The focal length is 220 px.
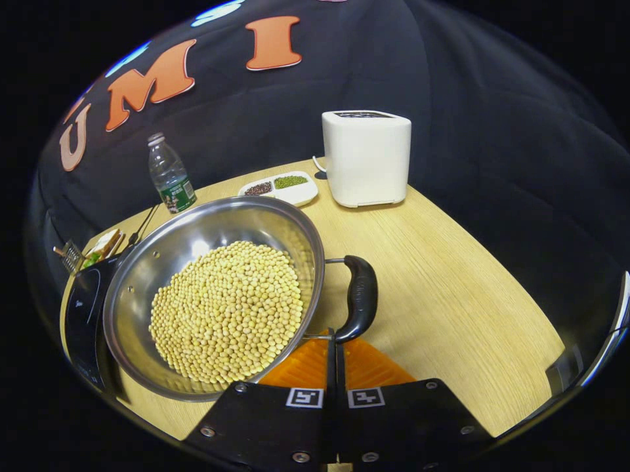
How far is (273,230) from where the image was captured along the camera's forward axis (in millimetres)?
260

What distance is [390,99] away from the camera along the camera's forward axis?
1.721ft

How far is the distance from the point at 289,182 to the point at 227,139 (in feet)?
1.041

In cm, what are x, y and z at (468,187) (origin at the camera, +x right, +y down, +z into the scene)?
(53.7, -20.3, 57.7)

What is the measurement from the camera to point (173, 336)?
16.9 centimetres

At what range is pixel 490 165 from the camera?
0.454 metres

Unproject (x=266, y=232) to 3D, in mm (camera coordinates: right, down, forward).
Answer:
(-64, -5, 269)

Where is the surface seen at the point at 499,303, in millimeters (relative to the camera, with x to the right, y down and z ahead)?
(202, 85, 150)

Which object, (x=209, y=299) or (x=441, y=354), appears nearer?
(x=441, y=354)

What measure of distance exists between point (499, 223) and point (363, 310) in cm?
72.1

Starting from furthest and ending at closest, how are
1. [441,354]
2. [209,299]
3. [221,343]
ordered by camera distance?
[209,299], [221,343], [441,354]

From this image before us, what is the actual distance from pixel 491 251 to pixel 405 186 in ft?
1.981

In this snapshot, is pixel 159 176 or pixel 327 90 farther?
pixel 327 90

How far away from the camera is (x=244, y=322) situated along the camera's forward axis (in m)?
0.183

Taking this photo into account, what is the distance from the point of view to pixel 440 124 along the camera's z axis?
535 mm

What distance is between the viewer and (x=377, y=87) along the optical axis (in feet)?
1.636

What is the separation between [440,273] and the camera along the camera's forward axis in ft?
0.680

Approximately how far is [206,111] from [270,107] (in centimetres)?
19.8

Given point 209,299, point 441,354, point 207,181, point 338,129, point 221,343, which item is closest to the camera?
point 441,354

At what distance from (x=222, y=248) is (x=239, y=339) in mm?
149

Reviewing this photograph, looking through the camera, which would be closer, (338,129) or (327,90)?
(338,129)

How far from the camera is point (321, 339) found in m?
0.122

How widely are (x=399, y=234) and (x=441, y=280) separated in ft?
0.323
